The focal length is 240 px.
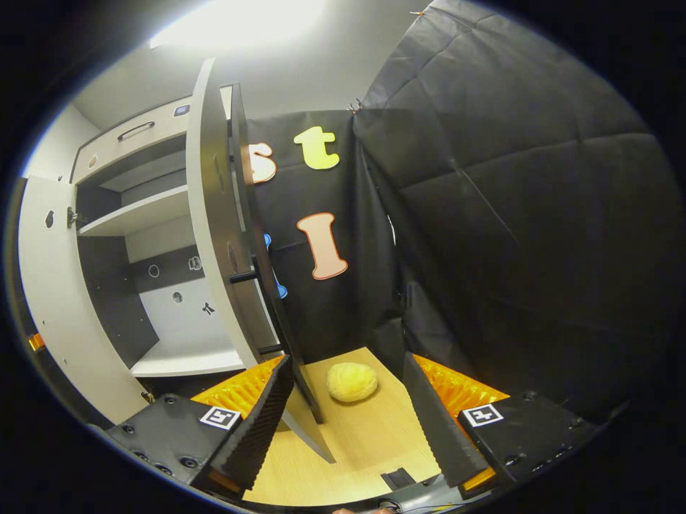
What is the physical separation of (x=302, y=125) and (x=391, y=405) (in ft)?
4.324

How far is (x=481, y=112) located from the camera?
12.75 inches

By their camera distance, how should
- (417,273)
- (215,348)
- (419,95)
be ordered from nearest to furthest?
1. (419,95)
2. (215,348)
3. (417,273)

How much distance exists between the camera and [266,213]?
34.41 inches

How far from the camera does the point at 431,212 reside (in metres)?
0.625

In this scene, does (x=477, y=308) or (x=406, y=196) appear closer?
(x=477, y=308)

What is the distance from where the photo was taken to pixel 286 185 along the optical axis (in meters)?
0.894

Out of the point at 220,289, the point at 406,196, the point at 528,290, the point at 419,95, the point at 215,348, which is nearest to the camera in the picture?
the point at 220,289

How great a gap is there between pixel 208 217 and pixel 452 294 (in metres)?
0.715

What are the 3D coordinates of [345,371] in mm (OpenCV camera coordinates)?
(6, 409, 640)

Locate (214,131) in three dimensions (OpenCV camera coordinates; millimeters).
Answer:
(-158, -176, 210)

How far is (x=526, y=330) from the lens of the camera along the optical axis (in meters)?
0.398

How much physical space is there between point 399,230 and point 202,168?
77.5 cm

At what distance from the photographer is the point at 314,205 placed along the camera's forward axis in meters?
0.932

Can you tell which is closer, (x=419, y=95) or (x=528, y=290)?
(x=528, y=290)

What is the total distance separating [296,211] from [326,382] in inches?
29.03

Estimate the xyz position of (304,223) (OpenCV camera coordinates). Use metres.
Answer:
(-0.159, -0.158, 0.920)

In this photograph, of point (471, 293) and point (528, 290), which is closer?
point (528, 290)

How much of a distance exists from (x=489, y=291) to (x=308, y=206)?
0.751 metres

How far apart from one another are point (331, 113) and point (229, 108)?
31.25 inches

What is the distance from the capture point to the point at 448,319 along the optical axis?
0.742 m

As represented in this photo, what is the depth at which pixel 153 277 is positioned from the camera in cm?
50.4

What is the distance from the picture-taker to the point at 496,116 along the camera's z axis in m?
0.297
